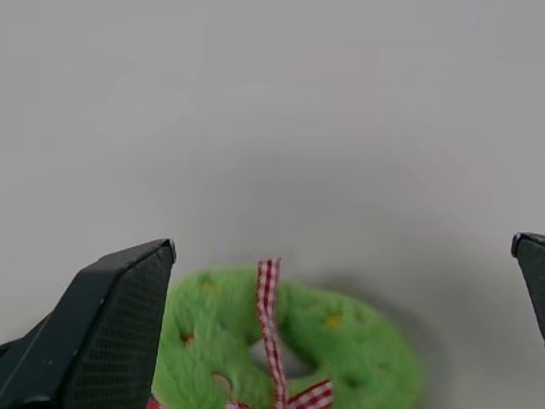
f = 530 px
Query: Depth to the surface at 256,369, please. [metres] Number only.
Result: 0.148
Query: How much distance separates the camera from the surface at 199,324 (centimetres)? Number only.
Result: 15.1
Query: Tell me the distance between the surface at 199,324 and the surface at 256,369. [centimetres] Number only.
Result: 2.1
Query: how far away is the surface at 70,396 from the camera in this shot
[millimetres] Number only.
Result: 61
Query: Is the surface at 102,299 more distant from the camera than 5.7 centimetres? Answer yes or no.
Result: yes
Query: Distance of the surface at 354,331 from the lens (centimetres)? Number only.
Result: 15.7
